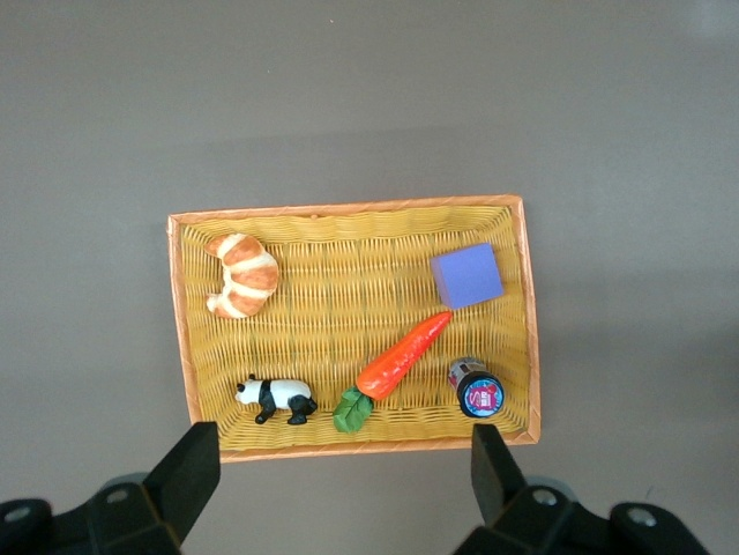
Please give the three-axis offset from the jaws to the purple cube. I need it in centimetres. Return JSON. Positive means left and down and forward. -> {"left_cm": -11.2, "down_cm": -4.4, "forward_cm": 33.4}
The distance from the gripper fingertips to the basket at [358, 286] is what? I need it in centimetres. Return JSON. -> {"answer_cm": 39.6}
